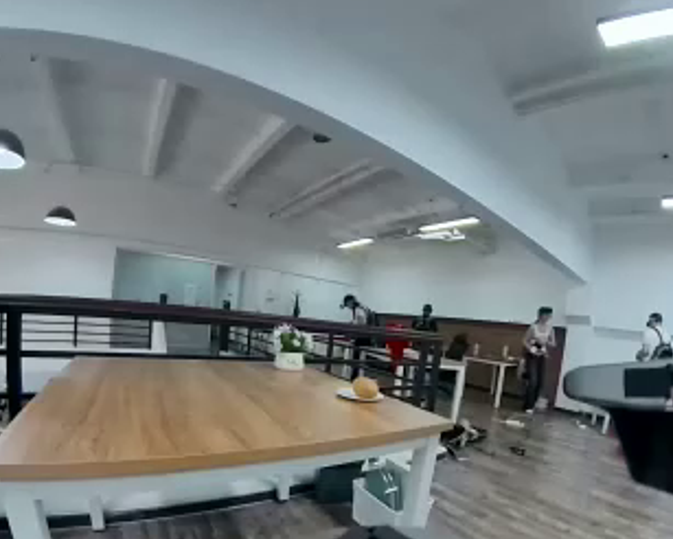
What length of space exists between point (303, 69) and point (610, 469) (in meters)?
3.886

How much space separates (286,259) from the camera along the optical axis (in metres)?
7.771

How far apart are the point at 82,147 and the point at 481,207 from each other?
6.531m

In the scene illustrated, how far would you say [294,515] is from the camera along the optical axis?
4.412 feet

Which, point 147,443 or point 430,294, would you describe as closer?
point 147,443

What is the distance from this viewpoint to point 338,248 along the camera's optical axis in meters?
8.063

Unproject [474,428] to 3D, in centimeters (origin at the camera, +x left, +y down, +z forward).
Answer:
(-142.0, 157.5, 291.7)

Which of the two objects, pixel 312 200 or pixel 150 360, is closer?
pixel 150 360

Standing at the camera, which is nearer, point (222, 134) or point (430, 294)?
point (222, 134)

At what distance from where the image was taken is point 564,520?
132.6 cm

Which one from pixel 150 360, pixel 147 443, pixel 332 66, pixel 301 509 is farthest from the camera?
pixel 332 66

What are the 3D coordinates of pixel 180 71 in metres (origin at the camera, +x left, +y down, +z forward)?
(0.786, -1.047, 1.584)

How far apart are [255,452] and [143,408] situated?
1.049ft

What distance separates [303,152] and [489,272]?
380.5cm

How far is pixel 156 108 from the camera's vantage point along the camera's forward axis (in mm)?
4378

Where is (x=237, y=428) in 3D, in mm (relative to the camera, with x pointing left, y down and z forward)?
(207, 317, 607)

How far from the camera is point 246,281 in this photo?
731.4cm

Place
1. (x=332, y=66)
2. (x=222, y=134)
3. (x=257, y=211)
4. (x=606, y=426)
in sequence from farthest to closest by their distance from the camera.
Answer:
(x=257, y=211), (x=222, y=134), (x=606, y=426), (x=332, y=66)

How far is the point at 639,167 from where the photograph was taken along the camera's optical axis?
3.290 meters

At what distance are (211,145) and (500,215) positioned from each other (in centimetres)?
468.4

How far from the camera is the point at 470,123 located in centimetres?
277.9

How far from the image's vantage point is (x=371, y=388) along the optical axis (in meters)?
0.965

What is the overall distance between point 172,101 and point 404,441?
506.7 centimetres
